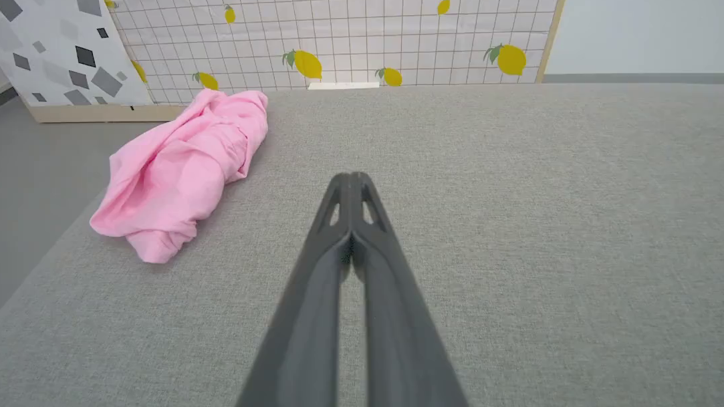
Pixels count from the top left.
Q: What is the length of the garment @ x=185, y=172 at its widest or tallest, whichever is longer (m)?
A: ~0.204m
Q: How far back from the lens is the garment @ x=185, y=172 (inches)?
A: ~10.9in
